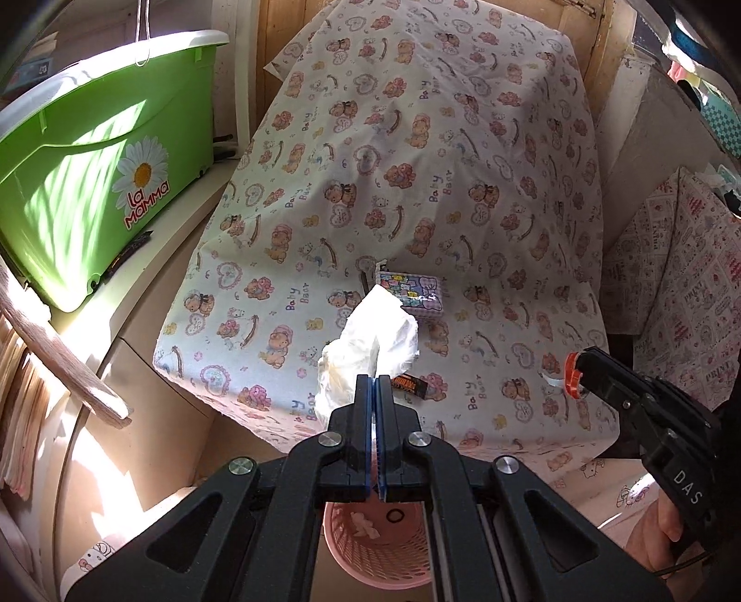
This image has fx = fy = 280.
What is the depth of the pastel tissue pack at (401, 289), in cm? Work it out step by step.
Real size ≈ 7.6 cm
Opposite edges: (375, 281), (442, 303)
Size in the image = √((442 - 375)² + (303 - 281)²) = 71 px
Distance = focal length · real size / size in the image = 280 · 7.6 / 71 = 30.0 cm
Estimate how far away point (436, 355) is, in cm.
28.9
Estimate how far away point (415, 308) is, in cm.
28.9
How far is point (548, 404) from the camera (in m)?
0.264
